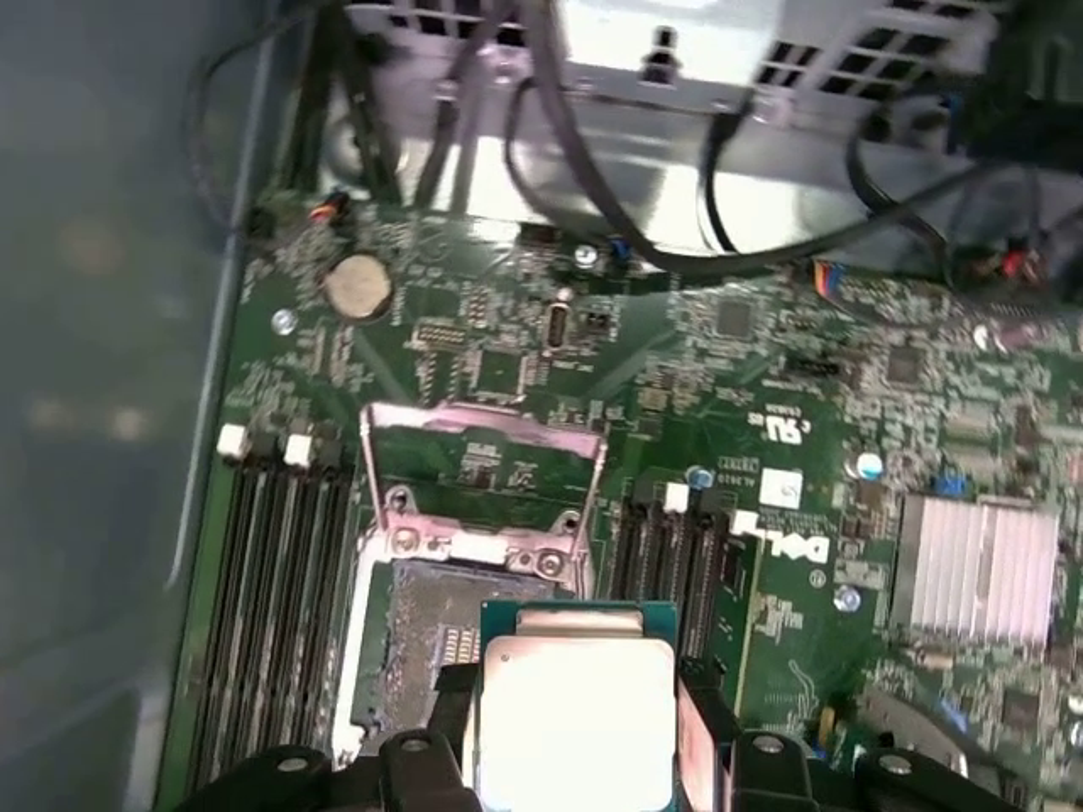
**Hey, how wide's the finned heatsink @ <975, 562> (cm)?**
4.7 cm

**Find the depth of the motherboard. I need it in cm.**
21.9 cm

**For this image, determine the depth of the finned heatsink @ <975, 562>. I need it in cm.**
20.8 cm

